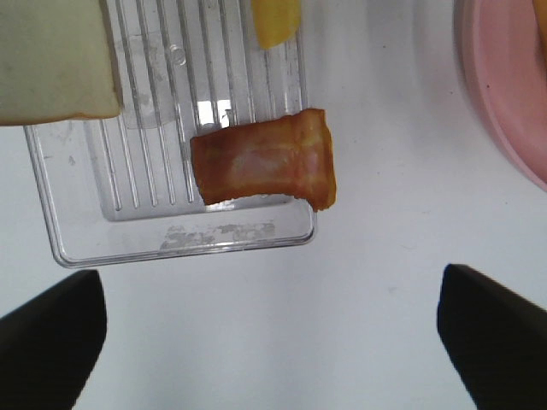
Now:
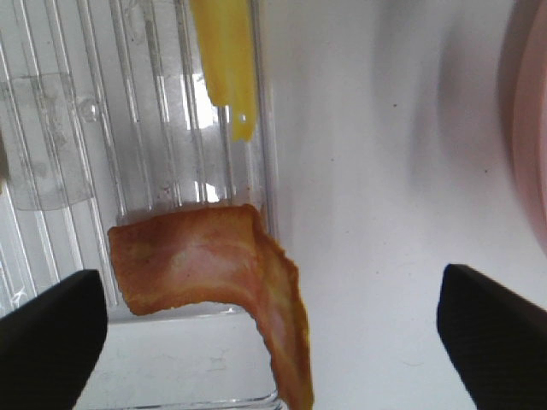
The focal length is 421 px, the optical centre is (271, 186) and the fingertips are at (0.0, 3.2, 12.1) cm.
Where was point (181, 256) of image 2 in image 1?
[239, 159]
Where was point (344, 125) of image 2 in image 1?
[350, 62]
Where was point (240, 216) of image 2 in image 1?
[281, 125]
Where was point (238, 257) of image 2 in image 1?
[279, 157]
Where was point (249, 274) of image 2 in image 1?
[288, 165]
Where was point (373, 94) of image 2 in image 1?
[369, 39]
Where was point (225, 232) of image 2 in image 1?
[269, 139]
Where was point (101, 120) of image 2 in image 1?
[186, 64]
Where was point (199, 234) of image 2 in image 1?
[252, 142]
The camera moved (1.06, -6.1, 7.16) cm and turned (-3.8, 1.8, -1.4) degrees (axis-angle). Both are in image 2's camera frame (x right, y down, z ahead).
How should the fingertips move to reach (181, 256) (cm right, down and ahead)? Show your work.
In image 1: (239, 159)
Lens distortion: small
Corrected for the turn = (239, 159) rotated by (3.8, -1.8, 1.4) degrees = (226, 130)
Parallax in y = 130 − 256 = -126 px
Pixels from centre = 130 − 186 = -56 px
Depth = (focal length × move down − pixels from centre × move ahead) ÷ parallax = (421 × (-6.1) − (-56) × 7.16) ÷ (-126) = (-2568.1 − (-400.96)) ÷ (-126) = -2167.14 ÷ (-126) = 17.2 cm
Right of the camera = (x − centre x) × depth ÷ focal length = (181 − 271) × 17.2 ÷ 421 = -3.7 cm
Down from the camera = (y − centre y) × depth ÷ focal length = (256 − 186) × 17.2 ÷ 421 = 2.9 cm
From the fingertips = (right, down, depth) − fingertips = (-3.7, 2.9, 17.2) − (0.0, 3.2, 12.1) = (-3.7, -0.3, 5.1) cm
Would closing now pinch that exact spot? no
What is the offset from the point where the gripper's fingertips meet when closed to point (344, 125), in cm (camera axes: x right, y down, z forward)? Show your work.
In image 1: (350, 62)
Lens distortion: small
Corrected for the turn = (350, 62) rotated by (3.8, -1.8, 1.4) degrees = (341, 34)
Parallax in y = 34 − 125 = -91 px
Pixels from centre = 34 − 186 = -152 px
Depth = (focal length × move down − pixels from centre × move ahead) ÷ parallax = (421 × (-6.1) − (-152) × 7.16) ÷ (-91) = (-2568.1 − (-1088.32)) ÷ (-91) = -1479.78 ÷ (-91) = 16.3 cm
Right of the camera = (x − centre x) × depth ÷ focal length = (344 − 271) × 16.3 ÷ 421 = 2.8 cm
Down from the camera = (y − centre y) × depth ÷ focal length = (125 − 186) × 16.3 ÷ 421 = -2.4 cm
From the fingertips = (right, down, depth) − fingertips = (2.8, -2.4, 16.3) − (0.0, 3.2, 12.1) = (2.8, -5.6, 4.2) cm
Would closing now pinch that exact spot? no
